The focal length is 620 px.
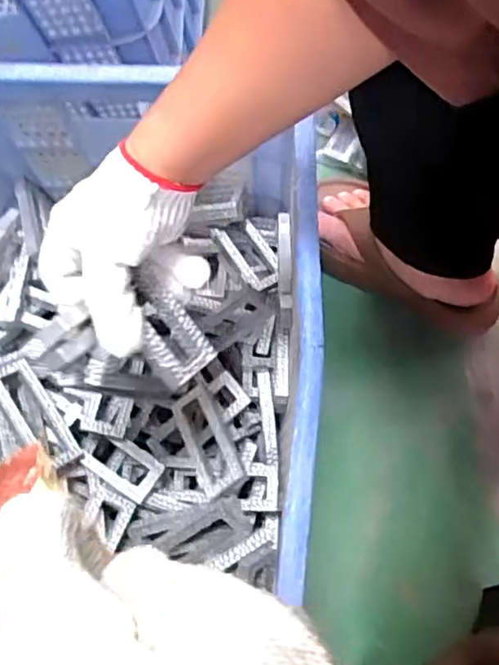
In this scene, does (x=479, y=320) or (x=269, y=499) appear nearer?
(x=269, y=499)

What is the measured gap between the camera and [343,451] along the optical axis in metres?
0.70

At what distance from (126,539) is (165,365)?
0.28 metres

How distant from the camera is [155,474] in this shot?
0.62 meters

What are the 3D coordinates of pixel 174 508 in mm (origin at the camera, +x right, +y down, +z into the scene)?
(-72, 168, 618)

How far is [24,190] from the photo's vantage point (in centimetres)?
66.4

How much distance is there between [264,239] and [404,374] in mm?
225

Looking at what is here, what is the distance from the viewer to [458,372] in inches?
28.15

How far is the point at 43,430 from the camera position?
25.00 inches

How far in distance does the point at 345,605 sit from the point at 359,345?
27.3 centimetres

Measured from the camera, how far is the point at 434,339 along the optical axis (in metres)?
0.72

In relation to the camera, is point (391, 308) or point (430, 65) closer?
point (430, 65)

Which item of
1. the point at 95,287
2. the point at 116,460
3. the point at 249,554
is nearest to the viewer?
the point at 95,287

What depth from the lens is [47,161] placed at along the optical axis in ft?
2.13

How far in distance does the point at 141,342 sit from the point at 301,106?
18.6cm

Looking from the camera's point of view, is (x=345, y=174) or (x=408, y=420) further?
(x=345, y=174)

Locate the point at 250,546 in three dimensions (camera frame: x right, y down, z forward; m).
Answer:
(0.002, 0.192, 0.581)

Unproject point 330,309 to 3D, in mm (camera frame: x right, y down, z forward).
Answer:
(97, -30, 734)

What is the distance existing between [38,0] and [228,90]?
360 millimetres

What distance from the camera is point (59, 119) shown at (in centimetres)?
58.1

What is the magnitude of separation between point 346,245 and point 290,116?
0.36m

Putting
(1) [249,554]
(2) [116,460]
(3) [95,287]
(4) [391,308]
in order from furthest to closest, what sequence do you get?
(4) [391,308] > (2) [116,460] > (1) [249,554] > (3) [95,287]

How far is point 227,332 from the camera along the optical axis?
669mm
